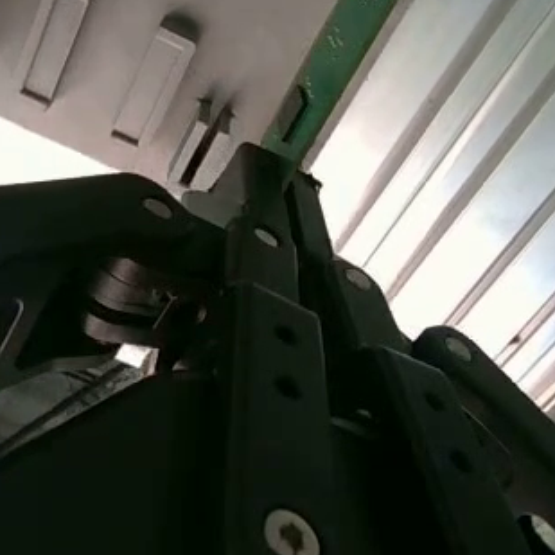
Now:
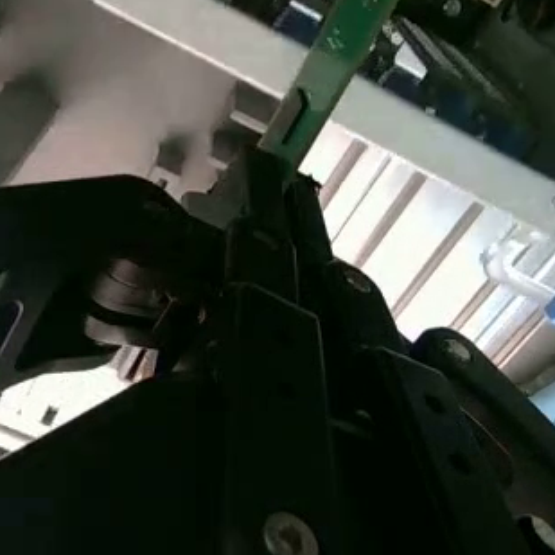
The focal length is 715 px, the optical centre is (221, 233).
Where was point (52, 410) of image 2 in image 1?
hidden
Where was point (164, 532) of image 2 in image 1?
on the gripper
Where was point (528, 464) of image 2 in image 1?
on the gripper
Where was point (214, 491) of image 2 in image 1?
on the gripper
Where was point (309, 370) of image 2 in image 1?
on the gripper
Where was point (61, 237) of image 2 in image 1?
on the gripper
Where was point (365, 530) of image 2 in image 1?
on the gripper
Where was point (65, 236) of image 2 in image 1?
on the gripper
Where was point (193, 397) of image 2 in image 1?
on the gripper
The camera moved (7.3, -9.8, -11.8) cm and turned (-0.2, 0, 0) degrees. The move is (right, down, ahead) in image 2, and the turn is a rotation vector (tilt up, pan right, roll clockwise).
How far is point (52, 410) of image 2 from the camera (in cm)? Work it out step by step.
In image 1: hidden, so can't triangulate
Depth by eye ≈ 50.0 cm
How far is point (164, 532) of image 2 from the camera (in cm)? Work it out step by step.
In image 1: it moves with the camera, so can't triangulate
Depth by eye ≈ 6.8 cm
